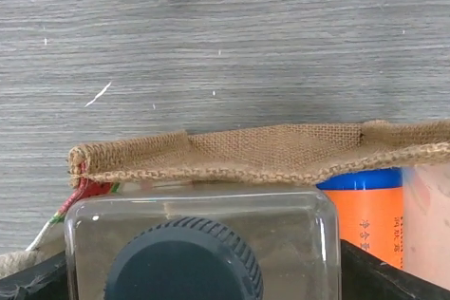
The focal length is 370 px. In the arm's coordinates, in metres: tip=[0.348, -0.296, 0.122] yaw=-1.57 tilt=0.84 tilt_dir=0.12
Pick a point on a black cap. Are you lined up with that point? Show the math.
Black cap: at (183, 291)
Going straight down, the gripper lands at: (219, 245)
Error right in the image ≈ 0.003 m
Error up in the image ≈ 0.003 m
Image right, in the arm's axes = (cos(yaw), sin(yaw)) = (cos(-1.57), sin(-1.57)) = (0.001, -1.000)
Image up, in the arm's axes = (-sin(yaw), cos(yaw)) = (1.000, 0.001)
Move = error right × image right + error up × image up = 0.003 × (0.001, -1.000) + 0.003 × (1.000, 0.001) = (0.003, -0.003) m
Goal = tip + move = (0.348, -0.296) + (0.003, -0.003) = (0.351, -0.299) m
Length of the move = √(0.003² + (-0.003)²) = 0.004 m
Lined up (within 0.02 m)? 0.004 < 0.02, so yes
